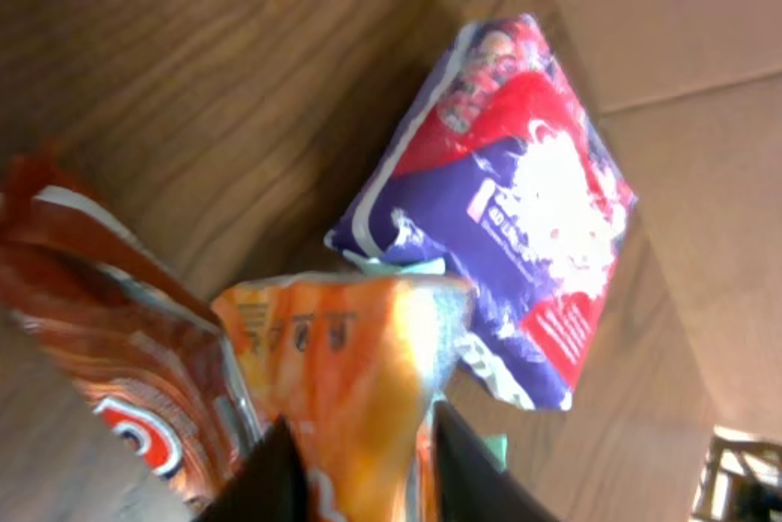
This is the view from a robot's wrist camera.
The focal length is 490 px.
what's the in-plane offset to the snack packet at x=492, y=203 from the tool tip's line
No need to be exact. Don't use digits.
right two inches, up one inch
What's the z-distance of the snack packet at x=492, y=203 from the camera? No need to be exact. Don't use digits.
seven inches
